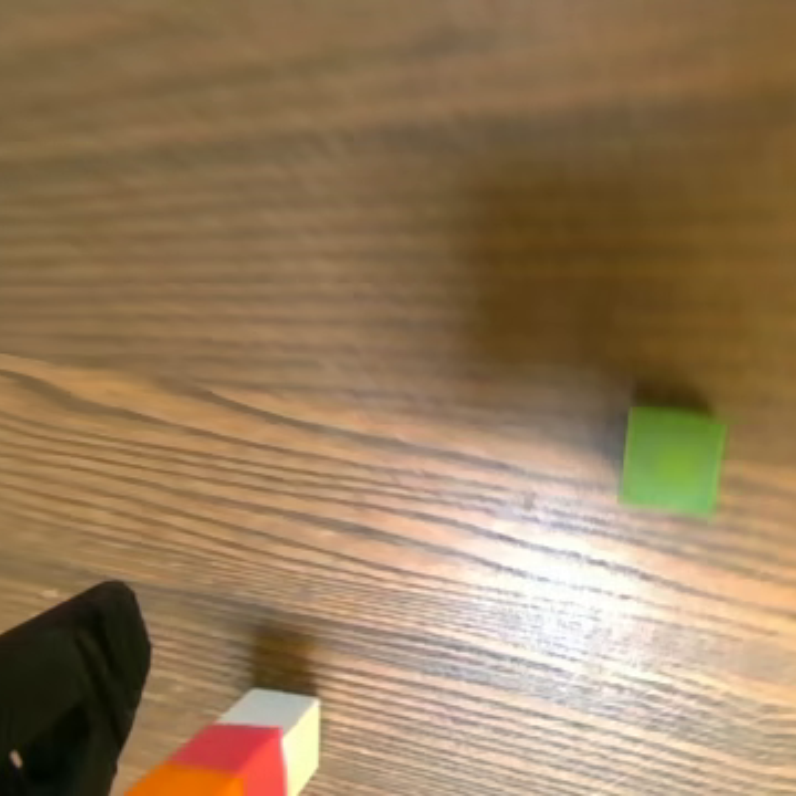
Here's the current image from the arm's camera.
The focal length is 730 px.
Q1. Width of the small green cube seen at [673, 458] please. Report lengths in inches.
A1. 1.0in

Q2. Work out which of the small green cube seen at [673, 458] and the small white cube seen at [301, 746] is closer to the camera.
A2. The small green cube

